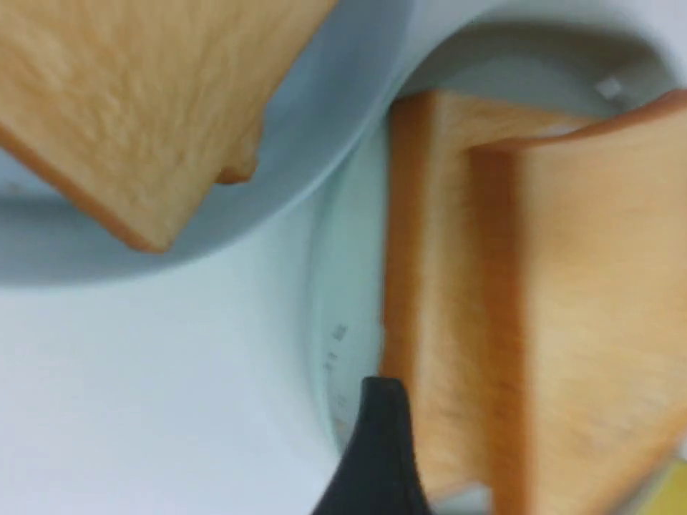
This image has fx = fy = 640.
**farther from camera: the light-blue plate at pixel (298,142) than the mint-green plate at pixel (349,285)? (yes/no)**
No

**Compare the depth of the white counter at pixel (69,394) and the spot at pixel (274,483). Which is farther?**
The spot at pixel (274,483)

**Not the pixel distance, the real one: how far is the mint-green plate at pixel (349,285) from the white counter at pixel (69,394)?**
About 8.0 cm

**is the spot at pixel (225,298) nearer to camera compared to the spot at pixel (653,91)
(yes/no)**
Yes

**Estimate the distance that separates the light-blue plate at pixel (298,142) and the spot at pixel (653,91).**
About 15.3 cm

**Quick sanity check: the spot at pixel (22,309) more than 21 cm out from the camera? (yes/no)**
No

